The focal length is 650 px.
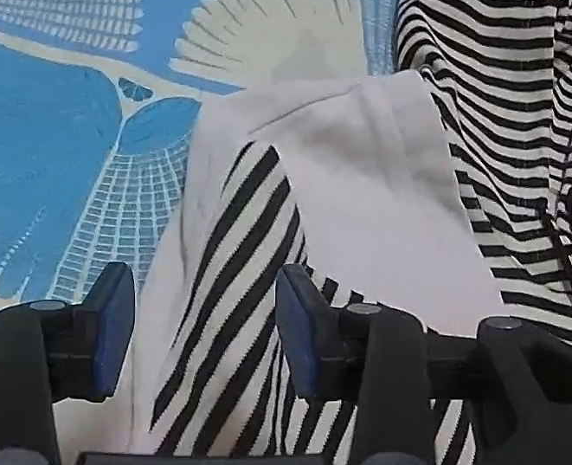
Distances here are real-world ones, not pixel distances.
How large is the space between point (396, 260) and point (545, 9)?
0.229 meters

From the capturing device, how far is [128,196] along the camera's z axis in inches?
13.29

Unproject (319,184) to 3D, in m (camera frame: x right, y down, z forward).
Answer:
(0.019, -0.027, 0.363)

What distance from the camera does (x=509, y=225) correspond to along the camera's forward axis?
0.388m

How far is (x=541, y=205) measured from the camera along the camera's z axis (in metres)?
0.408

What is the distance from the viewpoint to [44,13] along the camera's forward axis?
0.372 meters

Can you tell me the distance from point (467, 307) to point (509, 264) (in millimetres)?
47

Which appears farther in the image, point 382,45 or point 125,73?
point 382,45

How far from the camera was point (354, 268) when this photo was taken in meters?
0.347

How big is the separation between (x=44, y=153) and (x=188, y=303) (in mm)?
116

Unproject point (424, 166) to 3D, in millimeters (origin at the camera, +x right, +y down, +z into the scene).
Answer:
(83, -37, 376)

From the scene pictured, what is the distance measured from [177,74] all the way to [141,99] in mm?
31

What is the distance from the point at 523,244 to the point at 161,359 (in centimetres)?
23.0

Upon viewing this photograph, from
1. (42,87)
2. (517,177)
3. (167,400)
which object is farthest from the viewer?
(517,177)

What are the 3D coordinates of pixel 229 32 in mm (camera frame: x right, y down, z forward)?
(-36, -132, 409)

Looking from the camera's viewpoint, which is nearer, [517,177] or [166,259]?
[166,259]

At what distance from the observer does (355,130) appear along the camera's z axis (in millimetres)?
370

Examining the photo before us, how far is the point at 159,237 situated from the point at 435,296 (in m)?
0.155

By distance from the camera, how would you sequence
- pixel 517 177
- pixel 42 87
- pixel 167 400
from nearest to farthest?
pixel 167 400
pixel 42 87
pixel 517 177

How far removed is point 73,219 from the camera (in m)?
0.322

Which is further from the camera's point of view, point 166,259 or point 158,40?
point 158,40

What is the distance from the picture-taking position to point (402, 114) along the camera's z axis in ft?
1.214

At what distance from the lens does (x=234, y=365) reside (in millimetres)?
292
